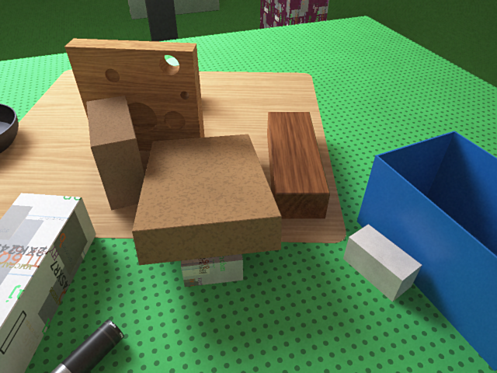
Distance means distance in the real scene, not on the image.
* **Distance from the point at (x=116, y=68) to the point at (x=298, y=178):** 25.3 cm
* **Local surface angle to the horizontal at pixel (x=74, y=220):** 90 degrees
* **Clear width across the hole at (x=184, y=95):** 1.1 cm
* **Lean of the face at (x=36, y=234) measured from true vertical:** 90 degrees
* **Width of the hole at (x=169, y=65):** 2.4 cm
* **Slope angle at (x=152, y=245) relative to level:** 77 degrees
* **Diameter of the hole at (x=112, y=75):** 1.8 cm
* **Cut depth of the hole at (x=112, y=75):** 0.7 cm
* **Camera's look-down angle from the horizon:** 41 degrees
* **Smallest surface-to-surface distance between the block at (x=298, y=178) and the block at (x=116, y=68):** 9.0 cm
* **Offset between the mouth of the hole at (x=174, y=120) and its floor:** 0.5 cm
